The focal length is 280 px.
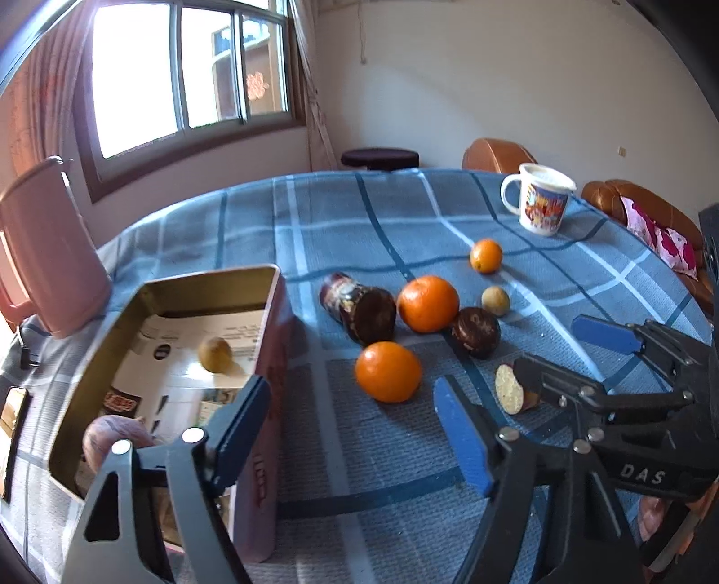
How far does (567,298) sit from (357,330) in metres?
0.24

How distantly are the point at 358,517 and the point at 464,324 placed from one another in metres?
0.14

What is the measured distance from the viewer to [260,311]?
0.23 meters

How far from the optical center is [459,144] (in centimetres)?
194.9

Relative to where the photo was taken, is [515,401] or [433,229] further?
[433,229]

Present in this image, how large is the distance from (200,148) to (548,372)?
61.09 inches

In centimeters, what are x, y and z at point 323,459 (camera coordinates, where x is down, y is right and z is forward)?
(8.5, -1.6, 13.6)

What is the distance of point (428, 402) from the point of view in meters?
0.16

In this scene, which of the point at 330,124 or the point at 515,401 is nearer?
the point at 515,401

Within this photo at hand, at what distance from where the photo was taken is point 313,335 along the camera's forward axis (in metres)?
0.21

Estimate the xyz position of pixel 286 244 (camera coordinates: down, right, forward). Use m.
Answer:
(-0.074, -0.076, 0.312)

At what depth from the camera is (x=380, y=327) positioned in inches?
7.56

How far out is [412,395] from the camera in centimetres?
16.7

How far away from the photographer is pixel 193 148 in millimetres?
1037

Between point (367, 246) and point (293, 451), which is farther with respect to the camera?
point (367, 246)

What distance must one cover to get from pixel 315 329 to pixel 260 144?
5.900 ft

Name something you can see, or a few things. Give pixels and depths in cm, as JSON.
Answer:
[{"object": "open tin", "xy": [264, 358], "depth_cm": 14.5}]

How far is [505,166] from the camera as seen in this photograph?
1024 mm
